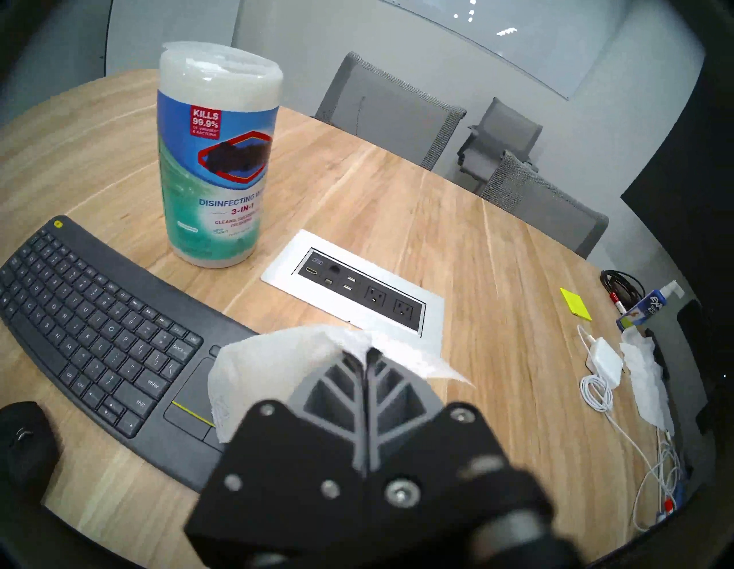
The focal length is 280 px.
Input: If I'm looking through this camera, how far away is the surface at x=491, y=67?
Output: I'd estimate 181.2 cm.
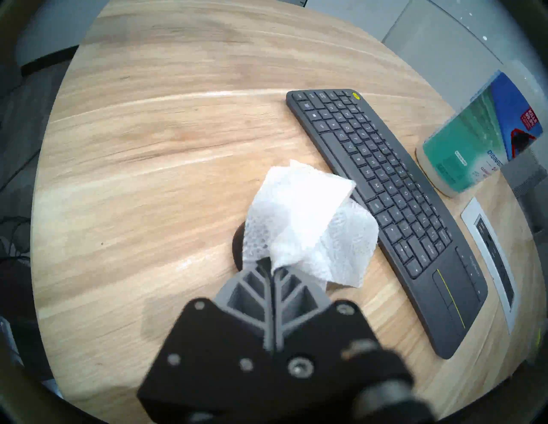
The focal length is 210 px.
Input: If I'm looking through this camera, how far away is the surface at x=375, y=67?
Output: I'd estimate 48.2 cm.
